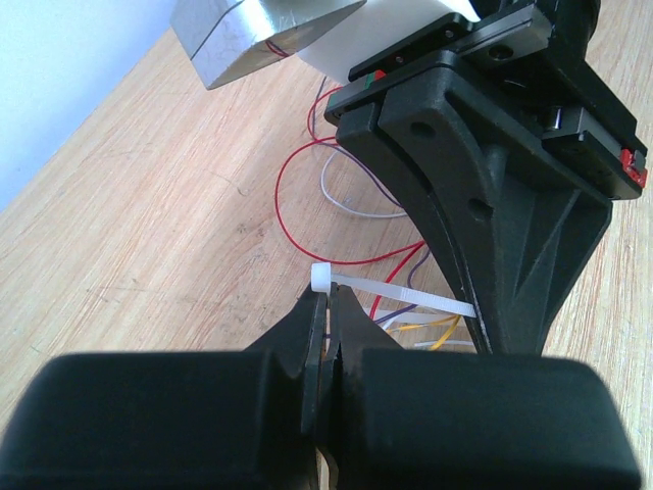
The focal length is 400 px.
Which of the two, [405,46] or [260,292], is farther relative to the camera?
[260,292]

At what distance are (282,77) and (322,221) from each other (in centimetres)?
22.2

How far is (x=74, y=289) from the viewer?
1.168ft

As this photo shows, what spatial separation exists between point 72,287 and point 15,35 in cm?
36.6

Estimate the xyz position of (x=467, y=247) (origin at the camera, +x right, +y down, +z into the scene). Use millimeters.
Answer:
(48, 0, 135)

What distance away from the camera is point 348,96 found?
0.136 m

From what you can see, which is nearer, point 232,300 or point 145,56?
point 232,300

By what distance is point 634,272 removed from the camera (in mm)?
220

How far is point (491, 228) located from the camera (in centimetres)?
12.4

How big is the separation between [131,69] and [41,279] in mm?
356

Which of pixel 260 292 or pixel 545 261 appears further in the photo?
pixel 260 292

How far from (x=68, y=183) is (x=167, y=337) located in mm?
286

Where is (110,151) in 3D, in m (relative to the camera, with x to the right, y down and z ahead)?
(-0.258, -0.113, 0.472)

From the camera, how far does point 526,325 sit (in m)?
0.149

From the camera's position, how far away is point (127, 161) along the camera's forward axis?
44.8cm

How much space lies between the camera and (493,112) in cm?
11.1

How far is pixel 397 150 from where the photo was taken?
0.129m
